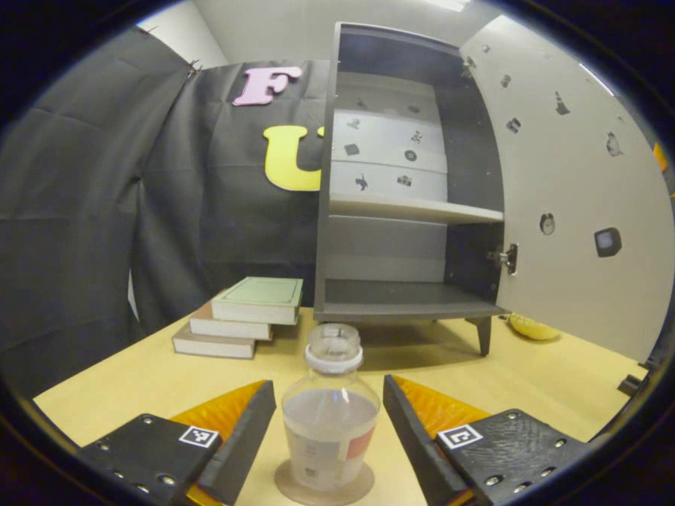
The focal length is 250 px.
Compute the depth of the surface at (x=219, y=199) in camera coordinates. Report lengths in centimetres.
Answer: The surface at (x=219, y=199) is at a depth of 78.1 cm.
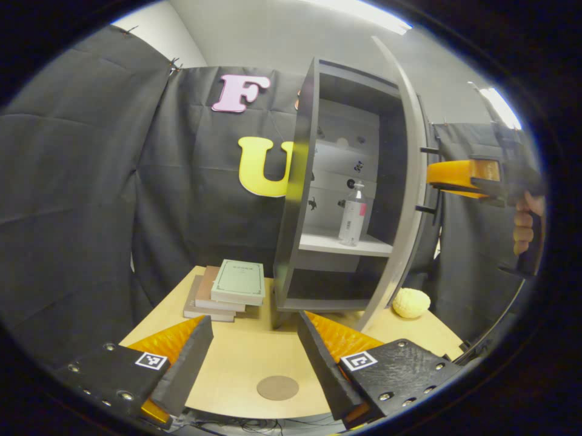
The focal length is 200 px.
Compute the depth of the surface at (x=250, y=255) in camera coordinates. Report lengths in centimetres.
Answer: The surface at (x=250, y=255) is at a depth of 93.7 cm.
